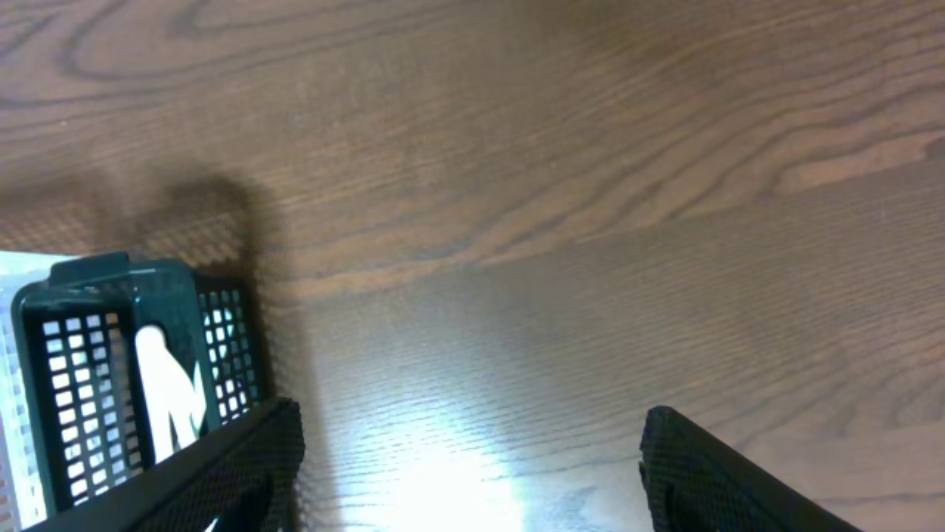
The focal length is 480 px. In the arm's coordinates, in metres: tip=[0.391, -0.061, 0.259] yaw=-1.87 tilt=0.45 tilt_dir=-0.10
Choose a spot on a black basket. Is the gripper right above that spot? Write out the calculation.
Black basket: pixel (86, 324)
Where the gripper would land: (503, 315)
Error right in the picture ≈ -0.307 m
Error up in the picture ≈ -0.009 m
Picture right, in the arm's axes = (cos(yaw), sin(yaw)) = (cos(-1.87), sin(-1.87)) = (-0.295, -0.956)
Picture up, in the arm's axes = (-sin(yaw), cos(yaw)) = (0.956, -0.295)
Move = error right * picture right + error up * picture up = -0.307 * (-0.295, -0.956) + (-0.009) * (0.956, -0.295) = (0.082, 0.296) m
Goal = tip + move = (0.391, -0.061) + (0.082, 0.296) = (0.473, 0.235) m
Distance to move = sqrt(0.082^2 + 0.296^2) = 0.307 m
Lined up (within 0.02 m)? 0.307 >= 0.02, so no
